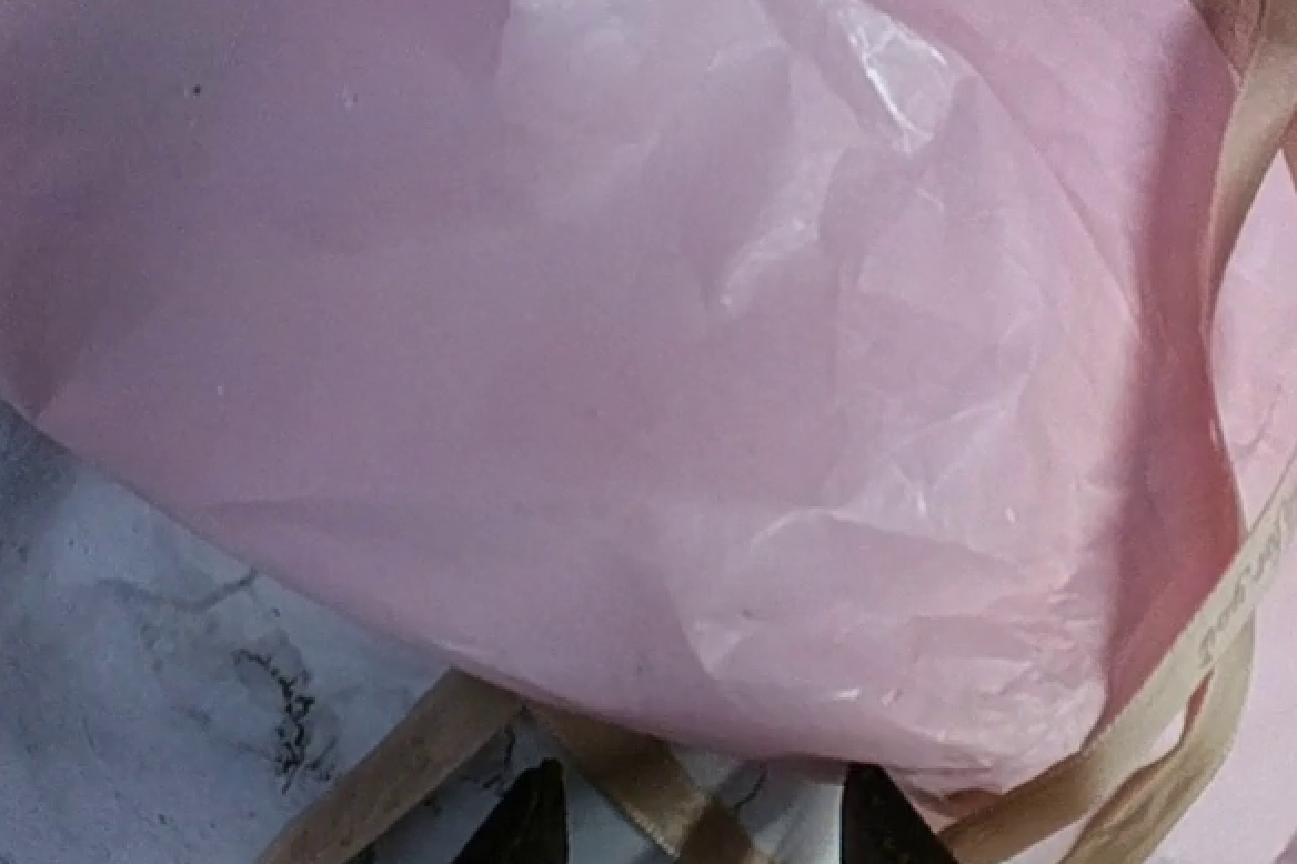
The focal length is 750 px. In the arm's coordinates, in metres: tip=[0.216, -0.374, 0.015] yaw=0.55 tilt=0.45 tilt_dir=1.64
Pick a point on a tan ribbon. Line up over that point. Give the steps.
Tan ribbon: at (1138, 800)
Going straight down, the gripper lands at: (697, 789)
Gap right in the picture ≈ 0.078 m
Gap up in the picture ≈ -0.017 m
Picture right, in the arm's axes = (cos(yaw), sin(yaw)) = (cos(0.55), sin(0.55)) = (0.853, 0.523)
Picture up, in the arm's axes = (-sin(yaw), cos(yaw)) = (-0.523, 0.853)
Move = gap right × picture right + gap up × picture up = 0.078 × (0.853, 0.523) + (-0.017) × (-0.523, 0.853) = (0.075, 0.026) m
Goal = tip + move = (0.216, -0.374) + (0.075, 0.026) = (0.291, -0.348) m
Distance to move = √(0.075² + 0.026²) = 0.079 m
Already lined up (within 0.02 m)? 0.079 ≥ 0.02, so no
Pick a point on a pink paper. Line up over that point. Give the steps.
Pink paper: at (640, 274)
Going straight down, the gripper lands at: (697, 789)
Gap right in the picture ≈ -0.007 m
Gap up in the picture ≈ 0.069 m
Picture right, in the arm's axes = (cos(yaw), sin(yaw)) = (cos(0.55), sin(0.55)) = (0.853, 0.523)
Picture up, in the arm's axes = (-sin(yaw), cos(yaw)) = (-0.523, 0.853)
Move = gap right × picture right + gap up × picture up = -0.007 × (0.853, 0.523) + 0.069 × (-0.523, 0.853) = (-0.042, 0.055) m
Goal = tip + move = (0.216, -0.374) + (-0.042, 0.055) = (0.174, -0.319) m
Distance to move = √((-0.042)² + 0.055²) = 0.069 m
Already lined up (within 0.02 m)? 0.069 ≥ 0.02, so no
